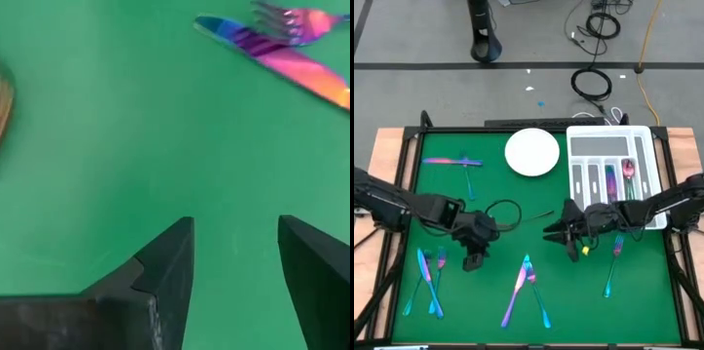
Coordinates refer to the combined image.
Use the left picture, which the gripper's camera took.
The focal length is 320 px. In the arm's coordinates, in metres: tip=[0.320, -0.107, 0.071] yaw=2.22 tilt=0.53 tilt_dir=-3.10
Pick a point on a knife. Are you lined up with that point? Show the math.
Knife: at (333, 89)
Where the gripper would land: (186, 222)
Offset right in the picture ≈ 0.097 m
Offset up in the picture ≈ 0.085 m
Picture right, in the arm's axes = (cos(yaw), sin(yaw)) = (cos(2.22), sin(2.22)) = (-0.605, 0.797)
Picture up, in the arm's axes = (-sin(yaw), cos(yaw)) = (-0.797, -0.605)
Move = offset right · picture right + offset up · picture up = 0.097 · (-0.605, 0.797) + 0.085 · (-0.797, -0.605) = (-0.126, 0.026) m
New position = tip + move = (0.320, -0.107) + (-0.126, 0.026) = (0.194, -0.081) m
Length of the move = √((-0.126)² + 0.026²) = 0.129 m
Lined up (within 0.02 m)? 0.129 ≥ 0.02, so no
